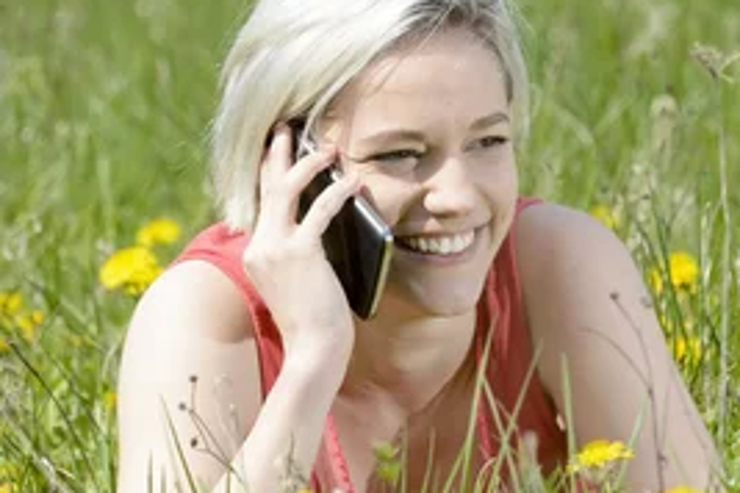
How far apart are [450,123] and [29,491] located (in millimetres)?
745

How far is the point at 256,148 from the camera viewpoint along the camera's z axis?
19.6 feet

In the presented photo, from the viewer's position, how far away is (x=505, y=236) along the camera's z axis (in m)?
6.33

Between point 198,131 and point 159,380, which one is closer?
point 159,380

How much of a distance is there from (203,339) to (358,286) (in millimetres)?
265

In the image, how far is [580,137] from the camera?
28.1ft

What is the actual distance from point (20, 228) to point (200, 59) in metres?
2.38

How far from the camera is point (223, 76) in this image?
622 cm

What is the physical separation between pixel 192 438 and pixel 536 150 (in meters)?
2.86

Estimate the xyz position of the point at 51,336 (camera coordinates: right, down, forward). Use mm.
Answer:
(-472, 133, 7274)

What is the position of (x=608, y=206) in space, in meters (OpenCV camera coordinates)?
(0.37, -0.06, 7.62)

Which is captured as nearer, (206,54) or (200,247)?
(200,247)

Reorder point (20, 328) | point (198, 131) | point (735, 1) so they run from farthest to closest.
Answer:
1. point (735, 1)
2. point (198, 131)
3. point (20, 328)

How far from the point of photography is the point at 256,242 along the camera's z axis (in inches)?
228

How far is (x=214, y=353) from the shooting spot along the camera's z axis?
5.92 meters

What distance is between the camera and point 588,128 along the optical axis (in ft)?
26.3

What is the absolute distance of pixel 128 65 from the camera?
10.2 meters

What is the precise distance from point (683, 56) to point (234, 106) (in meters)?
3.91

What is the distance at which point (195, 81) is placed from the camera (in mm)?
9837

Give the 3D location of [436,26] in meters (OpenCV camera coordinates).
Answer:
(0.08, -0.26, 5.77)

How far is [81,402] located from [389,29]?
3.60 feet

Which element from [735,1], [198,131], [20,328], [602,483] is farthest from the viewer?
[735,1]

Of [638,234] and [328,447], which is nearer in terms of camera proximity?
[328,447]
